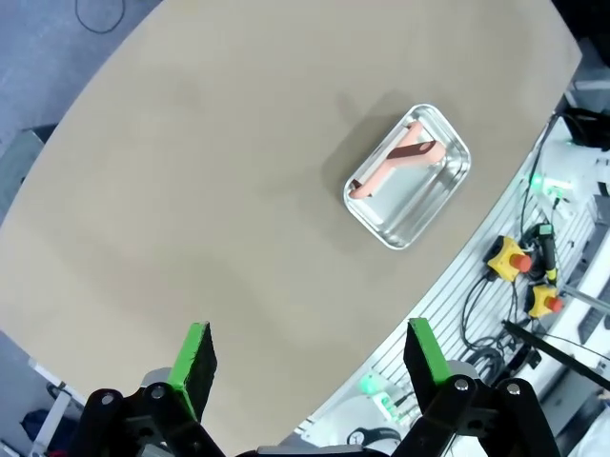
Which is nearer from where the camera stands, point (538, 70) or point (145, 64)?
point (145, 64)

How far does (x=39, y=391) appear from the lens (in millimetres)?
1249

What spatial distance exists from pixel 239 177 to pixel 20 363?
1.662 m

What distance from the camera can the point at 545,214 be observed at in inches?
29.73

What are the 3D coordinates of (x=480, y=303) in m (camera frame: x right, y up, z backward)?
(0.439, -0.171, -0.768)

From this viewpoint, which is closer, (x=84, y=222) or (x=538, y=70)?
(x=84, y=222)

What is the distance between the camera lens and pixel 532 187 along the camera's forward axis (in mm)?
727

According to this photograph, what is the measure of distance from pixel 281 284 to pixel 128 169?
0.873 ft

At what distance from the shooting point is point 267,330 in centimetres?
50.0

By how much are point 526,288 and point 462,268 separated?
26.1 centimetres

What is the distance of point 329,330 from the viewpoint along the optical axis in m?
0.522

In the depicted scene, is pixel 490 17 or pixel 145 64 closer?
pixel 145 64

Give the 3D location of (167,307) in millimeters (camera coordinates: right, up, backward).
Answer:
(-195, -104, -462)

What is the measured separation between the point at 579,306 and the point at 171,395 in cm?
120.2

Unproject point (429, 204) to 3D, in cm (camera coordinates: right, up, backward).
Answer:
(18.4, 4.4, -48.0)

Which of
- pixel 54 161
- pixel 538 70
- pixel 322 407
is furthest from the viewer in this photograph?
pixel 322 407

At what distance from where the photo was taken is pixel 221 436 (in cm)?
52.7

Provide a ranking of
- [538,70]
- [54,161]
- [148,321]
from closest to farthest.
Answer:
[54,161], [148,321], [538,70]

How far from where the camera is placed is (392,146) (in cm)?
43.4

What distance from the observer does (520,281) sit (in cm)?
78.5

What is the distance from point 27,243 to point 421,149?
54.4cm

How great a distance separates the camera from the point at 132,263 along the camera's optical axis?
17.25 inches

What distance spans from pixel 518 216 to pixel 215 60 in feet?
2.483
